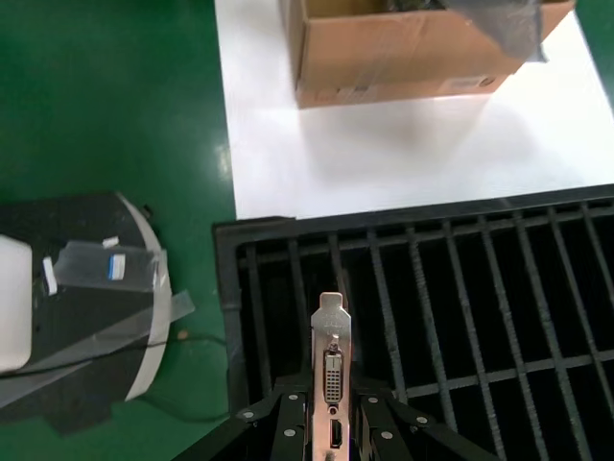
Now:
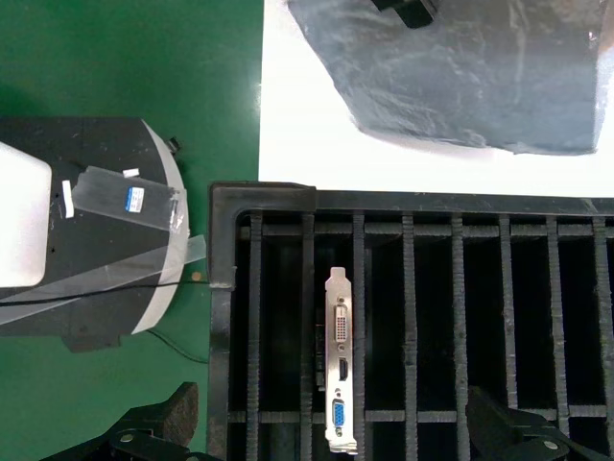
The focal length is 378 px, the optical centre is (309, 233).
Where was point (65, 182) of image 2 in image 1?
[46, 260]
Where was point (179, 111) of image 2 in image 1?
[148, 180]
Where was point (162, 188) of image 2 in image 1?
[142, 252]
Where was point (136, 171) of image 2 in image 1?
[116, 239]
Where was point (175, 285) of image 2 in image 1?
[163, 345]
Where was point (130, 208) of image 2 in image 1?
[113, 276]
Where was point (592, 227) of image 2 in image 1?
[513, 220]
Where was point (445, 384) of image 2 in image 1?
[425, 365]
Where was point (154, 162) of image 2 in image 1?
[132, 229]
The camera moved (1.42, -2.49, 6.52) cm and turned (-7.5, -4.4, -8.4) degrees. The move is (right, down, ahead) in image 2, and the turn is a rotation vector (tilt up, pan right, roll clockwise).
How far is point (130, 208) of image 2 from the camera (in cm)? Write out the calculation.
In image 1: (113, 276)
Lens distortion: small
Without the rotation = (113, 276) rotated by (7.5, 4.4, 8.4) degrees = (148, 200)
Parallax in x = 148 − 130 = 18 px
Pixels from centre = 148 − 309 = -161 px
Depth = (focal length × move right − pixels from centre × move ahead) ÷ parallax = (378 × 1.42 − (-161) × 6.52) ÷ 18 = (536.76 − (-1049.72)) ÷ 18 = 1586.48 ÷ 18 = 88.1 cm
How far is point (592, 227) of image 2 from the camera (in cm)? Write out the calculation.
In image 1: (513, 220)
Lens distortion: small
Without the rotation = (513, 220) rotated by (7.5, 4.4, 8.4) degrees = (557, 202)
Parallax in x = 557 − 592 = -35 px
Pixels from centre = 557 − 309 = 248 px
Depth = (focal length × move right − pixels from centre × move ahead) ÷ parallax = (378 × 1.42 − 248 × 6.52) ÷ (-35) = (536.76 − 1616.96) ÷ (-35) = -1080.2 ÷ (-35) = 30.9 cm
